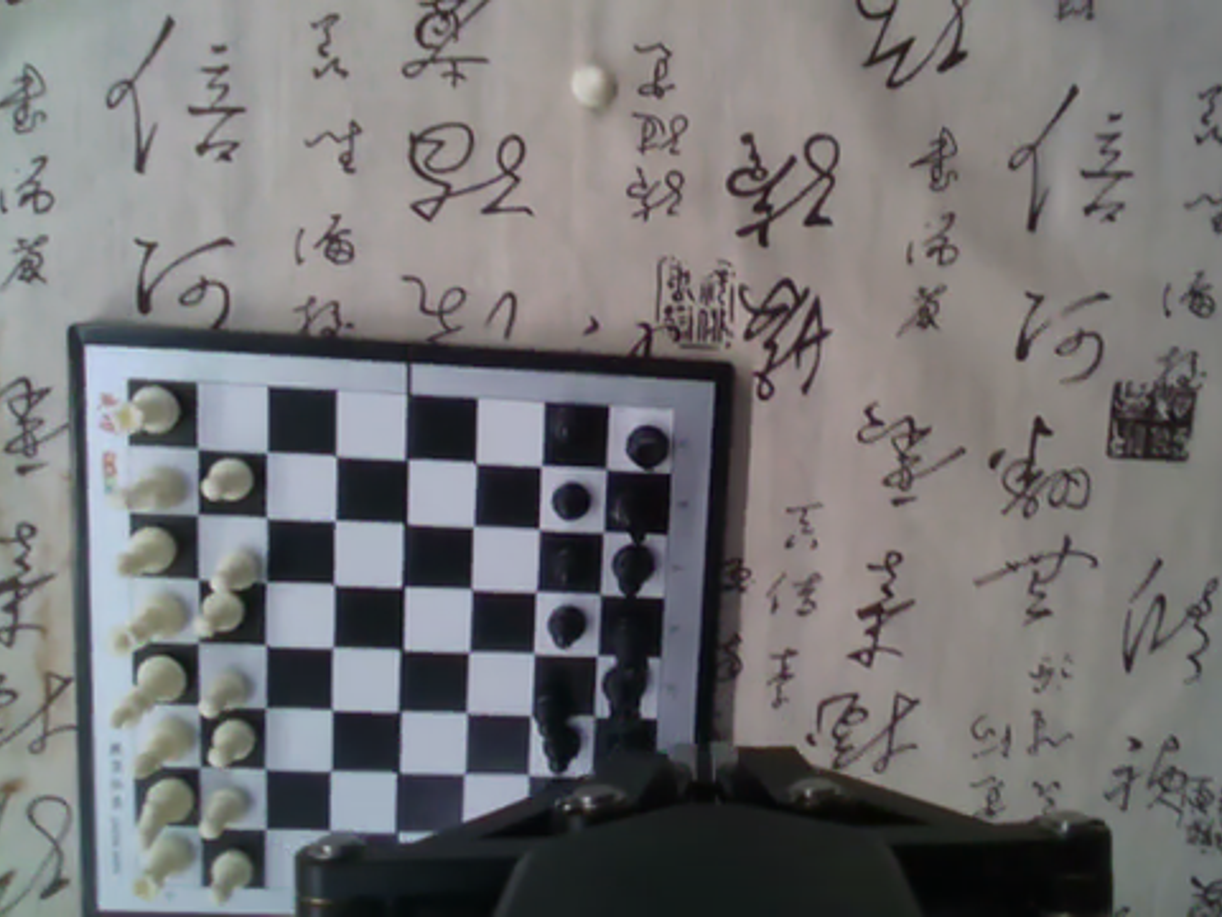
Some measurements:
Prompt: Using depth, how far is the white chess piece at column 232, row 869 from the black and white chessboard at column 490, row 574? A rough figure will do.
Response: The distance is about 13 cm.

